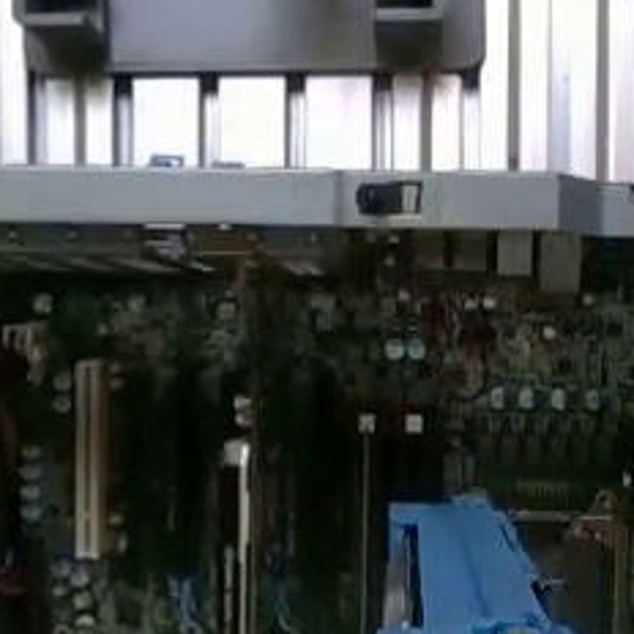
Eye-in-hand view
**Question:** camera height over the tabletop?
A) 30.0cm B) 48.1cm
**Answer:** B

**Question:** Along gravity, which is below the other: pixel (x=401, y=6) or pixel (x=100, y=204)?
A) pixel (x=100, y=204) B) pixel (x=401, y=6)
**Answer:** B

